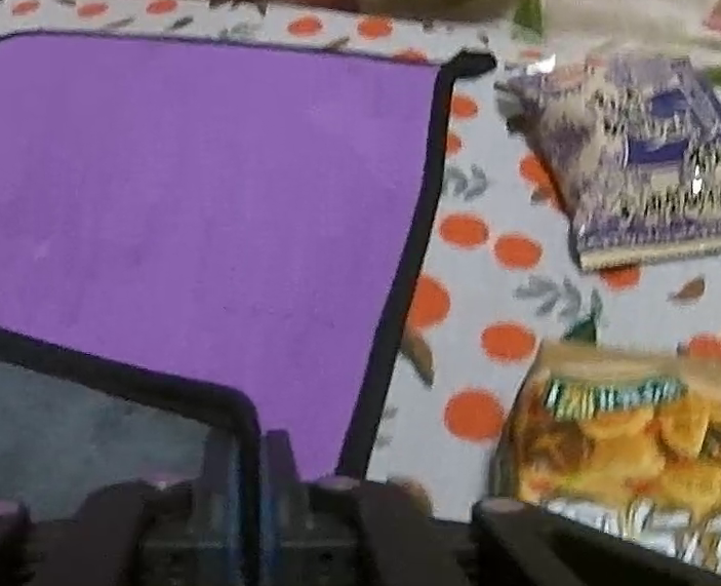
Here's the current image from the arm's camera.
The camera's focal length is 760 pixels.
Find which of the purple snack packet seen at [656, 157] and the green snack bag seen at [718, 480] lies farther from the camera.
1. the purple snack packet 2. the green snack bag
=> 1.
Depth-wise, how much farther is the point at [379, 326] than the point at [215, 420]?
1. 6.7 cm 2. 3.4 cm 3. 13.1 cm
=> 3.
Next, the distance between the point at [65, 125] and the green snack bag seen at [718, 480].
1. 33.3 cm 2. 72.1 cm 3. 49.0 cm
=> 1.
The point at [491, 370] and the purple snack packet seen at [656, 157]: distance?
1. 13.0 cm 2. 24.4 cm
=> 1.
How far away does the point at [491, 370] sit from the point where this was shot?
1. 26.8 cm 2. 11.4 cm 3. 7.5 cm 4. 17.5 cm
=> 1.
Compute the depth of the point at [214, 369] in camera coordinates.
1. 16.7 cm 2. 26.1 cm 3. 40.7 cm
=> 2.
